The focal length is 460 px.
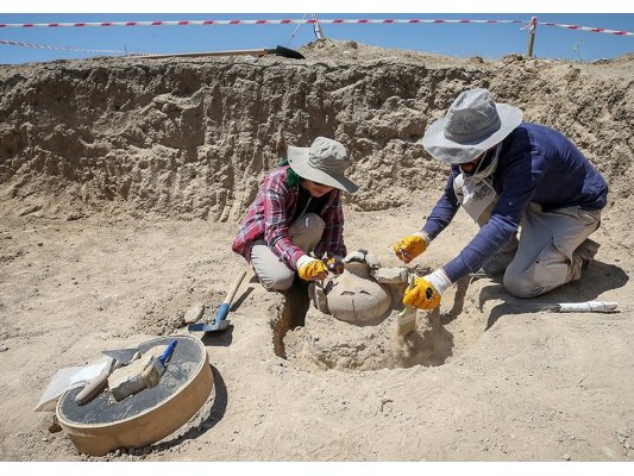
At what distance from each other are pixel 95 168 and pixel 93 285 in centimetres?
203

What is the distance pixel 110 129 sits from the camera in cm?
544

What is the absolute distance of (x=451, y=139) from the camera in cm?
275

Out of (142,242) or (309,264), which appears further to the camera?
(142,242)

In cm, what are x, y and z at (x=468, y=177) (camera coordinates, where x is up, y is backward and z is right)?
(41, -315, 104)

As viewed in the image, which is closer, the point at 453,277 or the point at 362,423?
the point at 362,423

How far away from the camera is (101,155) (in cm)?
548

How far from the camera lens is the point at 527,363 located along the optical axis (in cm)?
243

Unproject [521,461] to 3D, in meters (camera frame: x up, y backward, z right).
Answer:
(-0.90, -1.85, 0.83)

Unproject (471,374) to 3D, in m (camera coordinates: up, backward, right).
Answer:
(-0.72, -2.42, 0.82)

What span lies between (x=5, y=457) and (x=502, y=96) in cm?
524

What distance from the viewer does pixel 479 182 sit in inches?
123

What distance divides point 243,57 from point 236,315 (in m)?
3.51

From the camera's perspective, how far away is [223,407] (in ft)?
7.92

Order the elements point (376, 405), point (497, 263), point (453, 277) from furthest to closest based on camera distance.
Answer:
point (497, 263) > point (453, 277) > point (376, 405)

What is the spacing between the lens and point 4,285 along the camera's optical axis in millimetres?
4060

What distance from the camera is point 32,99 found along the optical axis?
5433 mm

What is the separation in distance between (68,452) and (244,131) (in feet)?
12.6

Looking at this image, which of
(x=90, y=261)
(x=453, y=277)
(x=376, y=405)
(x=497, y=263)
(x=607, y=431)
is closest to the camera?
(x=607, y=431)

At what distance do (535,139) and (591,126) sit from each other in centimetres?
204

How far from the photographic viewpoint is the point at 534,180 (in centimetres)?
267

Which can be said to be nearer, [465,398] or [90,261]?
[465,398]

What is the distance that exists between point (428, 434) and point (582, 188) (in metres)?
2.07
